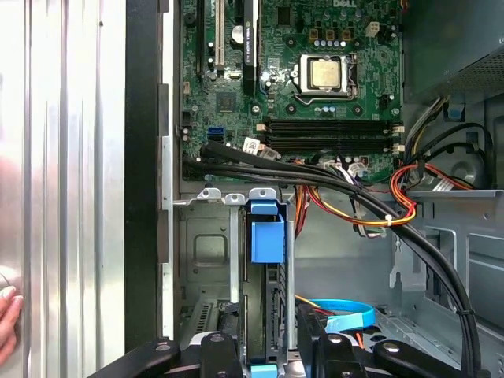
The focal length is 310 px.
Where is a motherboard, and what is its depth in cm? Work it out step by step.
Position in the image: (289, 79)
Endpoints: (181, 90), (400, 90)
Span in pixels = 400 − 181 = 219 px
True span ≈ 24.4 cm
Distance = focal length × true span / span in pixels = 310 × 24.4 / 219 = 34.5 cm
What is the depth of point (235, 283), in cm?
20.1
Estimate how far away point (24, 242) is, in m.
0.34
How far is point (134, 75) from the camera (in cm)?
17.9
